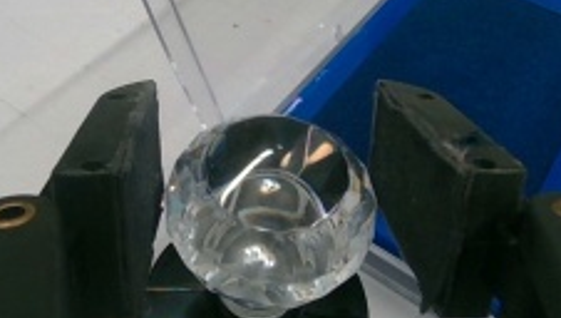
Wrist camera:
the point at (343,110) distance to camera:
0.170 metres
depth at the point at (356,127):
0.167 metres
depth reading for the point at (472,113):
0.174 metres
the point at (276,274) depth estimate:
0.080 metres
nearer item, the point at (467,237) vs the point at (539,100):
the point at (467,237)
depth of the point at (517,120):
0.173 metres
